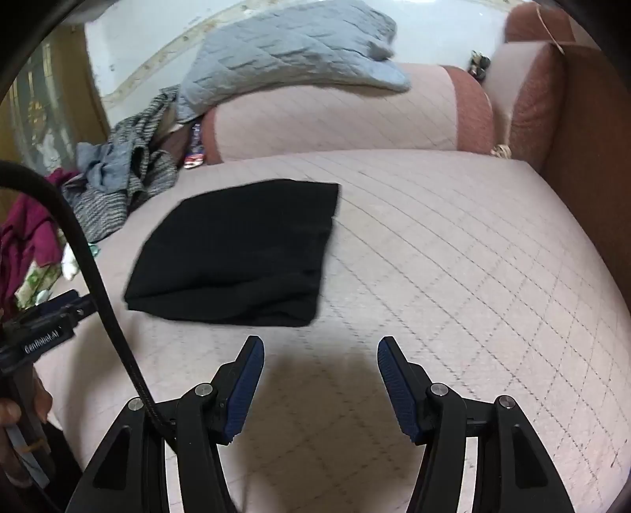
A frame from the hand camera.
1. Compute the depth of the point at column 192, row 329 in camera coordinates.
9 inches
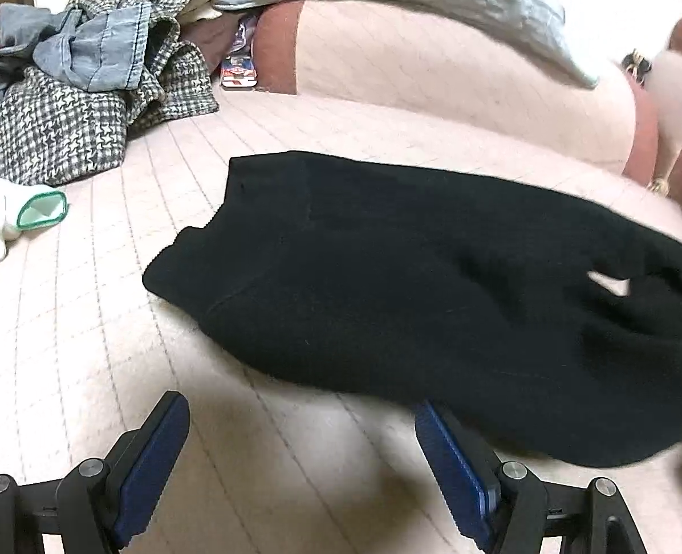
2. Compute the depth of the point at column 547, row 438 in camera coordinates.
5 inches
